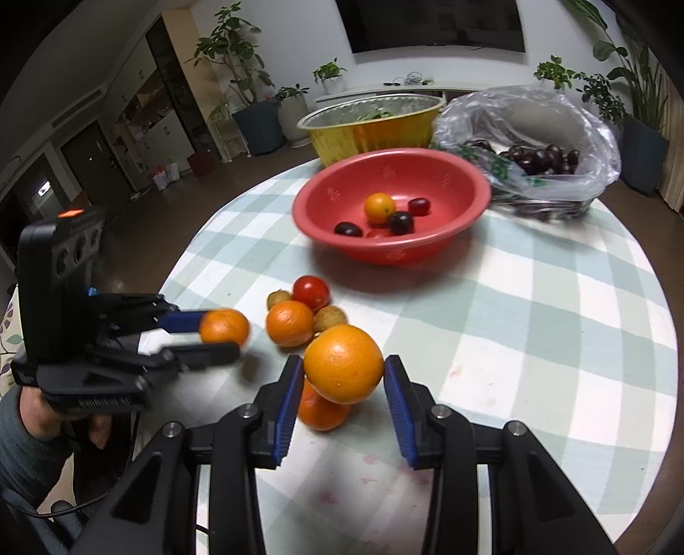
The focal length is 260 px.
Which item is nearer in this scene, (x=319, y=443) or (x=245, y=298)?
(x=319, y=443)

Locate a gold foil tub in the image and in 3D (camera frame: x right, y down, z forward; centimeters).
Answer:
(371, 127), at (3.5, -20.8, 27.5)

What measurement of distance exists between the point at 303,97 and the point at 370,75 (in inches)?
23.77

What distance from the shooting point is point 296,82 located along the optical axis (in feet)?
5.616

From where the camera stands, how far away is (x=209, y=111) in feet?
6.636

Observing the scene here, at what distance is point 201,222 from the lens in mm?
1643

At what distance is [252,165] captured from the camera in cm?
215.1

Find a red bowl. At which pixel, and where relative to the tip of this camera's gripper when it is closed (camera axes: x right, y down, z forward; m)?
(448, 170), offset (0.113, -0.173, 0.116)

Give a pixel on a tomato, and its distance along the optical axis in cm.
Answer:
(312, 291), 20.9 cm

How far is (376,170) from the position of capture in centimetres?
29.5

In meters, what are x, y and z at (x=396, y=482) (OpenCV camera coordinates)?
(0.032, 0.111, 0.125)

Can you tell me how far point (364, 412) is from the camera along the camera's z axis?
16.0 centimetres

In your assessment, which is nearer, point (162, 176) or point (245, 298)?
point (245, 298)

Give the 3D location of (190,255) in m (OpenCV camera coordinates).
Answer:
(-0.246, -0.066, 0.366)

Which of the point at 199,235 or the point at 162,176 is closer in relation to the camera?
the point at 199,235

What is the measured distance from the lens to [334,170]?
0.286 metres

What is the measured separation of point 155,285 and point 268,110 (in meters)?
1.749

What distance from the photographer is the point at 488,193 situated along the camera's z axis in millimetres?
185

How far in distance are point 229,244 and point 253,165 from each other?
222.3 centimetres

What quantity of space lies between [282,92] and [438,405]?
2417 millimetres
